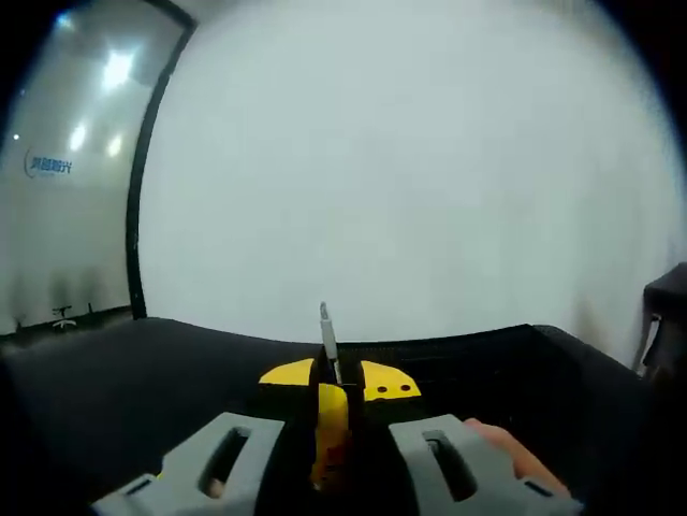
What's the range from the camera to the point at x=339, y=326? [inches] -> 17.3 in
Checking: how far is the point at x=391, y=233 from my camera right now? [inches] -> 16.1 in
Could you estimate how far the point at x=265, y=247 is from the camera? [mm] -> 464 mm
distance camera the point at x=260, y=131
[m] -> 0.454 m
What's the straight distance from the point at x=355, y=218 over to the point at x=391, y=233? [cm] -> 7.2 cm
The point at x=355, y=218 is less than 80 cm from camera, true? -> yes
